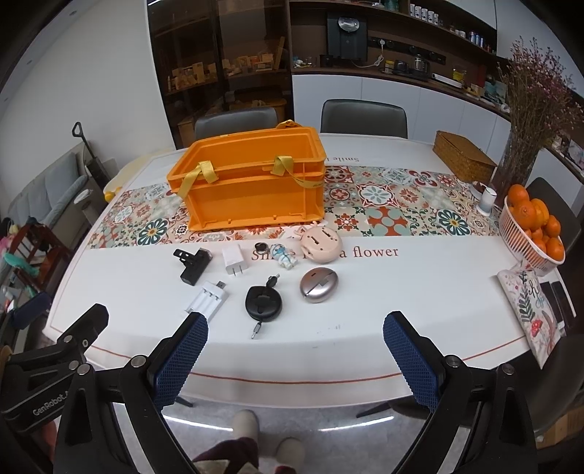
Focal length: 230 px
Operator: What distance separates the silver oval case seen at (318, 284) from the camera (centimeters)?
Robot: It's 32.8 cm away.
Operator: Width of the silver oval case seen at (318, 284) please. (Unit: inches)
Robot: Around 2.4 in across.
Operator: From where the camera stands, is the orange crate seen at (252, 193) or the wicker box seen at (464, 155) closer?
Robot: It's the orange crate.
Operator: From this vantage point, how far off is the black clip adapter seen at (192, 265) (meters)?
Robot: It's about 0.367 m away.
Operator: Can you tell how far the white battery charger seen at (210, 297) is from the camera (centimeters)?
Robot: Roughly 34.6 cm.
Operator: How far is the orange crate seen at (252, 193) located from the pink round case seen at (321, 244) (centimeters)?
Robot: I'd say 16.0 cm.
